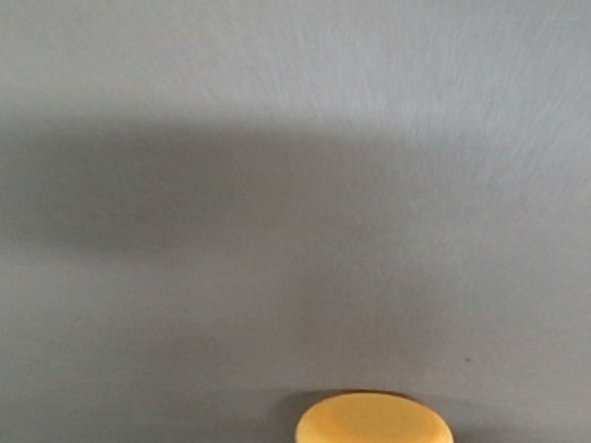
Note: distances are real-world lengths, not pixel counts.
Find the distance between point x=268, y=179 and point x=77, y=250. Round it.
2 inches.
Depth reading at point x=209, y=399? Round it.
7 inches.
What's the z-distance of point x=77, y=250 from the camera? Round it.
7 inches.
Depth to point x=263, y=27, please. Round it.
7 inches.
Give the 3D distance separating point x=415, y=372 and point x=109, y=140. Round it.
4 inches.
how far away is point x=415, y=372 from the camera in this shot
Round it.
7 inches.
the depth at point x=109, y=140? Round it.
7 inches.
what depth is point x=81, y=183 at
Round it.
7 inches.
